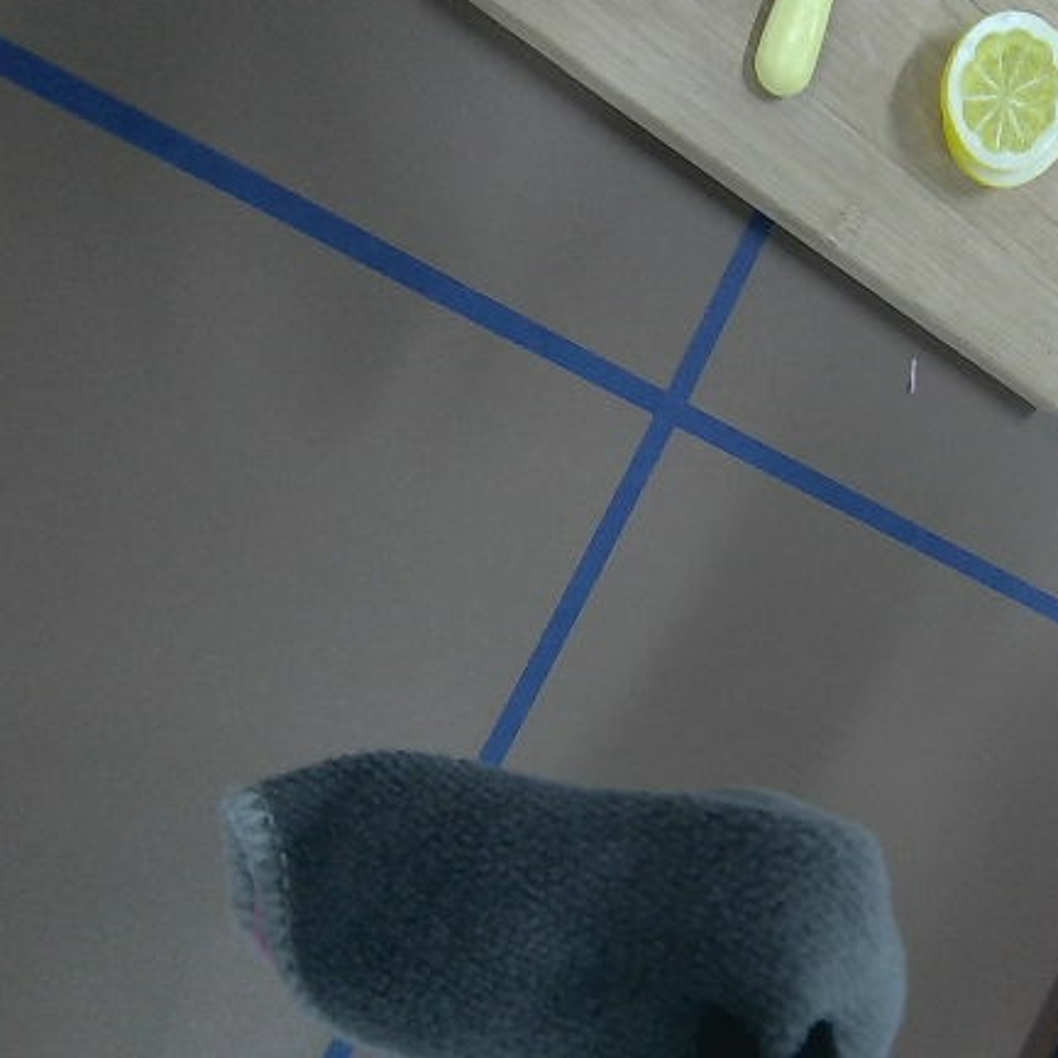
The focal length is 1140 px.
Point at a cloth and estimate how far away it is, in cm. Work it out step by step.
Pixel: (458, 910)
Opposite edges: (235, 905), (890, 905)
Size in pixels = 890 − 235 = 655 px
Actual size ≈ 10.1 cm
Depth = focal length × actual size / size in pixels = 1140 × 10.1 / 655 = 17.6 cm
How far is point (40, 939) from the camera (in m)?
0.380
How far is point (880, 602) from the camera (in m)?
0.501
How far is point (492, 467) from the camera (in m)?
0.411
